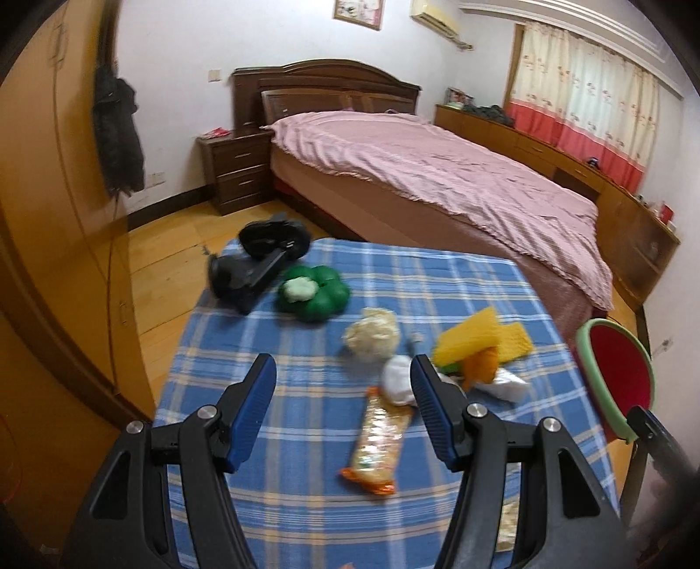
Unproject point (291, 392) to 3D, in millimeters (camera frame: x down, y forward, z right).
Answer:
(106, 261, -58)

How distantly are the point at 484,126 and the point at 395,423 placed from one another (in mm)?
3442

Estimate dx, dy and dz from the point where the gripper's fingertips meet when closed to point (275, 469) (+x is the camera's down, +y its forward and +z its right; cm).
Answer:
(12.9, 6.8, -6.5)

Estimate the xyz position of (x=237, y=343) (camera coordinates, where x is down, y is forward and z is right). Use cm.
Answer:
(6.4, 29.7, -13.0)

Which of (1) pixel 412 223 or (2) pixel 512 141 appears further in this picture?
(2) pixel 512 141

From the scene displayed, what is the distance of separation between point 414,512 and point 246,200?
1834 mm

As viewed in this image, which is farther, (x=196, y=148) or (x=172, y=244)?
(x=196, y=148)

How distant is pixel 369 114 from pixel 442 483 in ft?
7.775

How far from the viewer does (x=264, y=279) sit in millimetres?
333

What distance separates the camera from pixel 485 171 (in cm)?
129.9

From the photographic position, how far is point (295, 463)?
0.206 meters

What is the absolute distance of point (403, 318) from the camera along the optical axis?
1.154ft

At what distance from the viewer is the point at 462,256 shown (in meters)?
0.472

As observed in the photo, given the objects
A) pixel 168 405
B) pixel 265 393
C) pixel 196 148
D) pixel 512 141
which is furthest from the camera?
pixel 512 141

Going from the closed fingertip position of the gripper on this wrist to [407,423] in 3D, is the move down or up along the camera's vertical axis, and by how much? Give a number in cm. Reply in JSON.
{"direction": "down", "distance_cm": 9.3}

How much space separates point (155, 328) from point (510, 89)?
412.4cm

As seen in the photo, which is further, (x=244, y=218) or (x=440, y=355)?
(x=244, y=218)

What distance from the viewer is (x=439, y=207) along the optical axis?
908 millimetres

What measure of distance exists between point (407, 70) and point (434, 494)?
3324mm

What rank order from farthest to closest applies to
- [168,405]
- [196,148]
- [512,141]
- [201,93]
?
1. [512,141]
2. [196,148]
3. [201,93]
4. [168,405]

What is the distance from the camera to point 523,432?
6.3 cm

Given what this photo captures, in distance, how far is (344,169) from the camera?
3.839 ft

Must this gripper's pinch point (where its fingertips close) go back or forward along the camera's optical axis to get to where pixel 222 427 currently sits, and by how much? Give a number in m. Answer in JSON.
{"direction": "back", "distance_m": 0.062}

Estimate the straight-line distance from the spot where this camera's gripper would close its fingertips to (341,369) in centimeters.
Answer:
16.6

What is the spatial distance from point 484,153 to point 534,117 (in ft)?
4.676

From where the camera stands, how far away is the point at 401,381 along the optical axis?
24.0 cm

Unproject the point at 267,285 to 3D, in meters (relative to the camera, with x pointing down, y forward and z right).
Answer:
(-0.006, 0.344, -0.104)
